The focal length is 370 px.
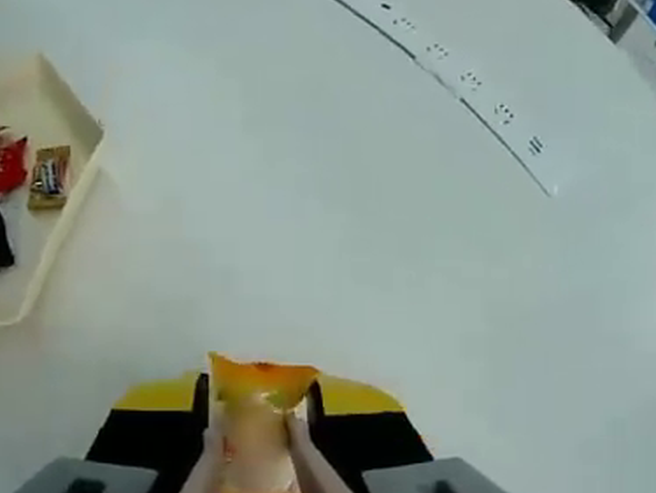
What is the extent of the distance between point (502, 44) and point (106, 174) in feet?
1.393

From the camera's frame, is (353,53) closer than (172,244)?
No

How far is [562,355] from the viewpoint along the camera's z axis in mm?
232

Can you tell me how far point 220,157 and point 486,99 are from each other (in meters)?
0.245

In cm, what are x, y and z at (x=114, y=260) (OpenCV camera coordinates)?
(-11.7, 1.0, 18.2)

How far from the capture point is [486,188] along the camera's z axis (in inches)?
10.34

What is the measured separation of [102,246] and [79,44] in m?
0.191

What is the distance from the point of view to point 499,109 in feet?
0.990

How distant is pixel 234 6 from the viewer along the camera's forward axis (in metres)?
0.274

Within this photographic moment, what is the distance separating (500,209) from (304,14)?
235 millimetres

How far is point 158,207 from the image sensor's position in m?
0.198

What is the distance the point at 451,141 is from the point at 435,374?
0.171 meters

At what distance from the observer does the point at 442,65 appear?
0.304m

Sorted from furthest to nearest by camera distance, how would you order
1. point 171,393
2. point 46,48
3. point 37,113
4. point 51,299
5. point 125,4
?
point 125,4 → point 46,48 → point 37,113 → point 51,299 → point 171,393

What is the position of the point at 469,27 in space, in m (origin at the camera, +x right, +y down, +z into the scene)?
(0.172, -0.240, 0.347)

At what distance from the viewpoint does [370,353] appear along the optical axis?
0.201 m

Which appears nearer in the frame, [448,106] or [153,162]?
[153,162]

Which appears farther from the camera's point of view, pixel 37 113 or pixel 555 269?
pixel 555 269

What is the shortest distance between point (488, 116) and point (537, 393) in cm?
22.7

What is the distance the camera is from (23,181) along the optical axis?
17.0 cm

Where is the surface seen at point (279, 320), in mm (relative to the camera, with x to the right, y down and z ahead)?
(-25, 40, 195)

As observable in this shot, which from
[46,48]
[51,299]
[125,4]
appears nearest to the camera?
[51,299]

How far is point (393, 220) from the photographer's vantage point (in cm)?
23.3
